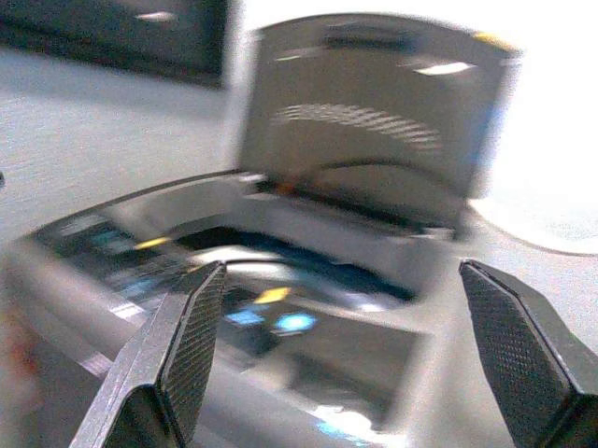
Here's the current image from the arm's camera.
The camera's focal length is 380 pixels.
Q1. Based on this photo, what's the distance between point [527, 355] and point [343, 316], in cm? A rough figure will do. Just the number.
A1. 25

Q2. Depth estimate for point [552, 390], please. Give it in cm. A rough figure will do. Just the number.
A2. 7

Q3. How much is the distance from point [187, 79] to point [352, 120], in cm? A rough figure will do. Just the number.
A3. 39

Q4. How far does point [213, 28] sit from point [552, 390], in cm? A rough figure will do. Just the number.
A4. 89

